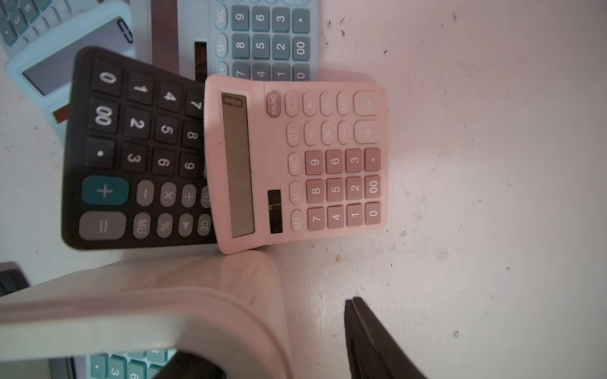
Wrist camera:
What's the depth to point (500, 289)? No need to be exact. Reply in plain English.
I'd estimate 19 centimeters.

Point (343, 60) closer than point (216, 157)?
No.

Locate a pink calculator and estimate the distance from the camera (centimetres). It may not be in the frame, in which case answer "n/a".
(296, 160), 17 centimeters

